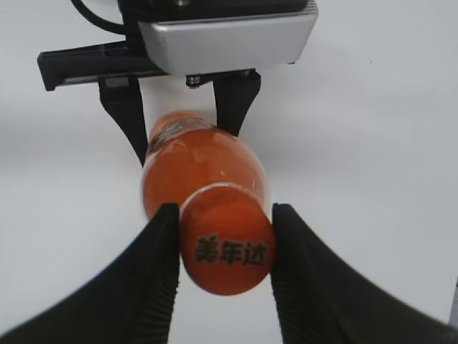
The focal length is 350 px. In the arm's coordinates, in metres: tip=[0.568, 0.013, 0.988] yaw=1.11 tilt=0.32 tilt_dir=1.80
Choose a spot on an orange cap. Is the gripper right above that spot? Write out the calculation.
Orange cap: at (227, 249)
Going straight down, the gripper lands at: (227, 232)
Gap right in the picture ≈ -0.004 m
Gap up in the picture ≈ 0.001 m
Picture right, in the arm's axes = (cos(yaw), sin(yaw)) = (cos(1.11), sin(1.11)) = (0.445, 0.896)
Picture up, in the arm's axes = (-sin(yaw), cos(yaw)) = (-0.896, 0.445)
Move = gap right × picture right + gap up × picture up = -0.004 × (0.445, 0.896) + 0.001 × (-0.896, 0.445) = (-0.003, -0.003) m
Target = tip + move = (0.568, 0.013) + (-0.003, -0.003) = (0.565, 0.010) m
Distance to move = √((-0.003)² + (-0.003)²) = 0.004 m
Lined up (within 0.02 m)? 0.004 < 0.02, so yes
